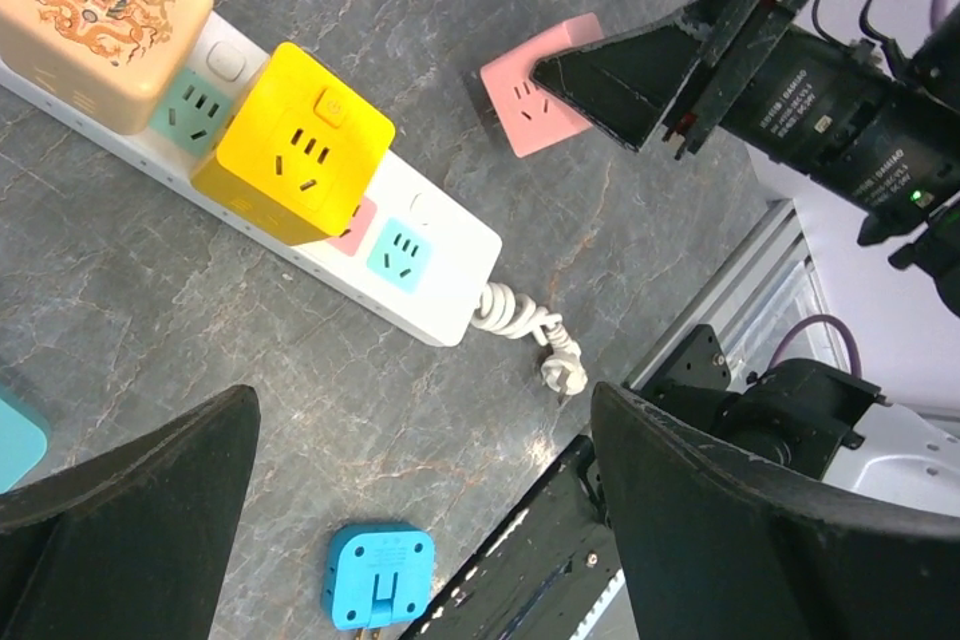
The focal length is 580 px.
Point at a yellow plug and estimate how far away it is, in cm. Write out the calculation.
Position in the image: (288, 168)
Opposite edges: (237, 112), (363, 193)
Span in pixels = sqrt((363 - 237)^2 + (193 - 112)^2) = 150 px
Actual span: about 5.8 cm
Distance = focal length * actual span / span in pixels = 580 * 5.8 / 150 = 22.4 cm
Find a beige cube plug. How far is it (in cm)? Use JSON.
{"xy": [99, 50], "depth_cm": 19.3}
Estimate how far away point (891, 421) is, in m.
0.358
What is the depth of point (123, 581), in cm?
8.3
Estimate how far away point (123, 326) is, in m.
0.277
